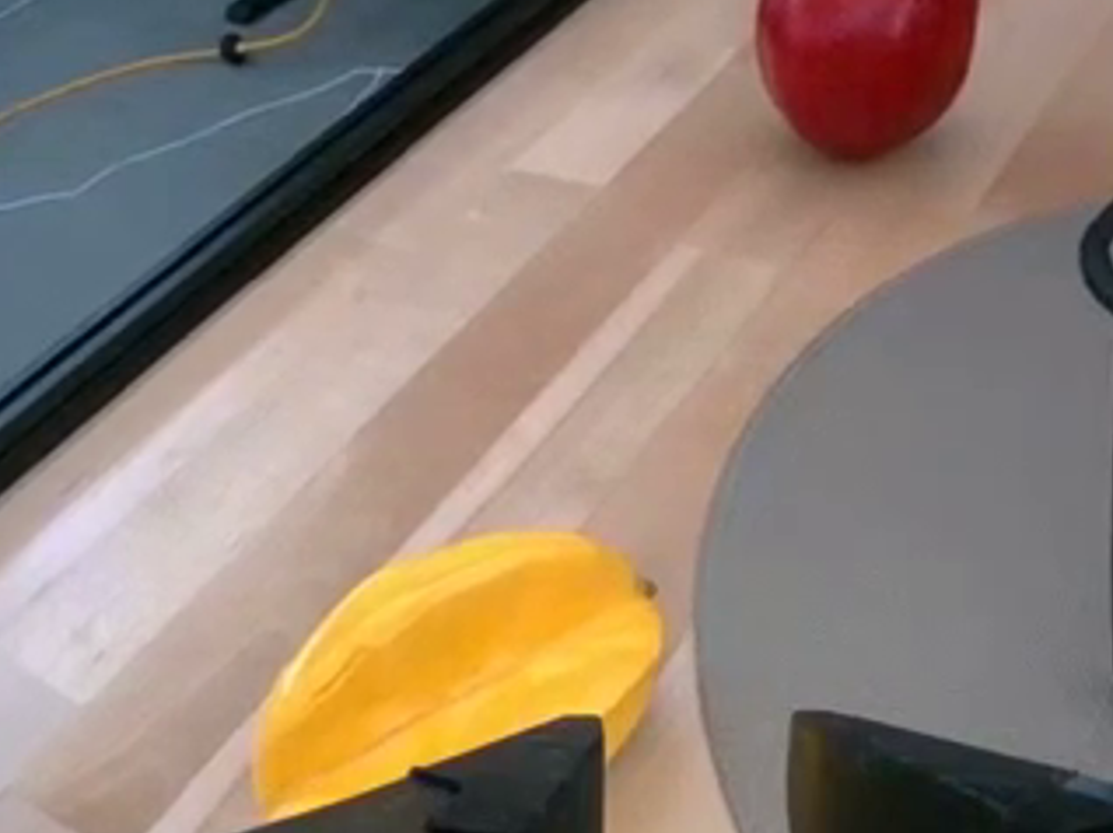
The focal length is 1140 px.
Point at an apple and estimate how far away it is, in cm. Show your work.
Position in the image: (866, 29)
Edge pixels: (757, 52), (971, 52)
Size in the image = 971 - 757 = 214 px
Actual size ≈ 7.6 cm
Distance = focal length × actual size / size in the image = 1140 × 7.6 / 214 = 40.5 cm
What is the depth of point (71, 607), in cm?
37.4
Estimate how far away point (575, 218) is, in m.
0.47
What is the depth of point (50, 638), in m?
0.37
